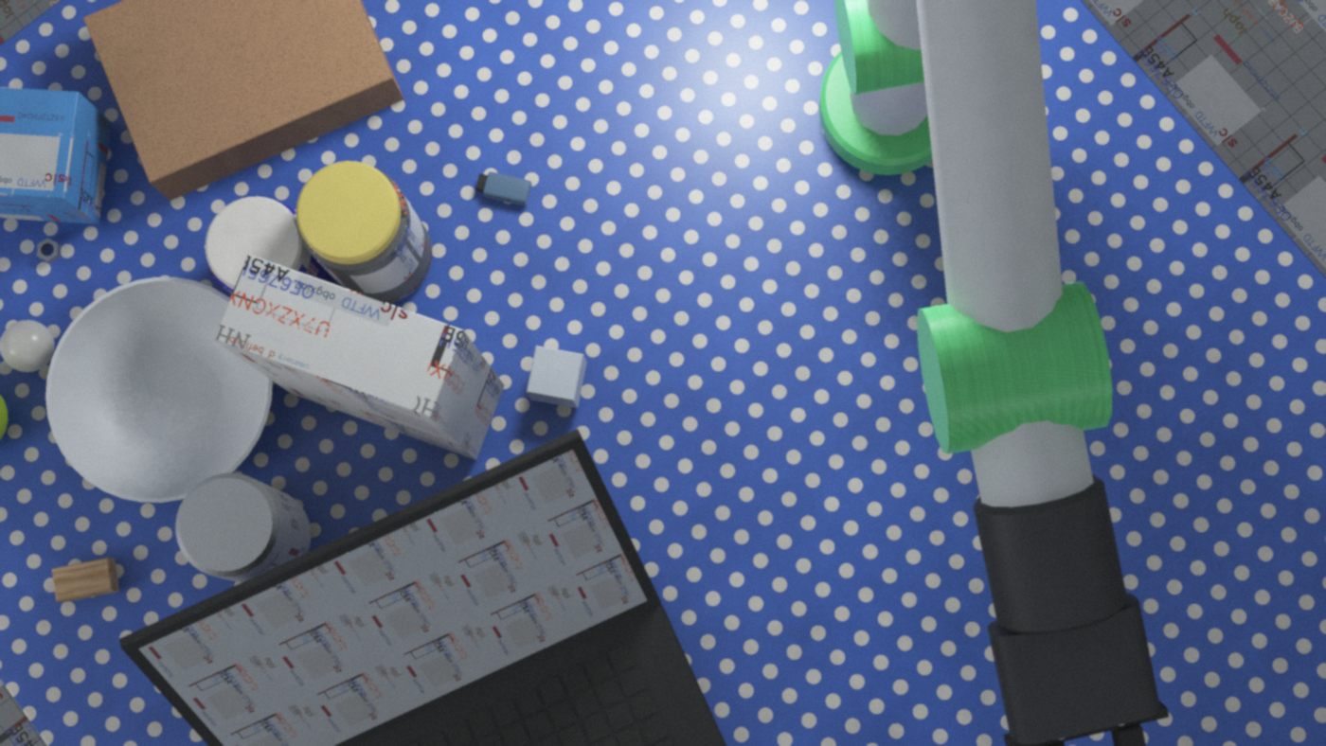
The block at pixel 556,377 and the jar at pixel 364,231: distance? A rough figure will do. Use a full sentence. Going straight from the block at pixel 556,377 to the jar at pixel 364,231 covers 0.2 meters.
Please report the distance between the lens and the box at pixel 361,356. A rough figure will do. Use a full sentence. Seen from the camera, the box at pixel 361,356 lies at a depth of 1.3 meters.
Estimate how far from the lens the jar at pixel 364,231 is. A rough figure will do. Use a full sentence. The jar at pixel 364,231 is at a depth of 1.3 meters.
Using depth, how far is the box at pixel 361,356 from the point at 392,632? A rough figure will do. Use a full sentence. Measured point to point, the box at pixel 361,356 and the point at 392,632 are 0.2 meters apart.
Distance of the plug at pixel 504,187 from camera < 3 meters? Yes.
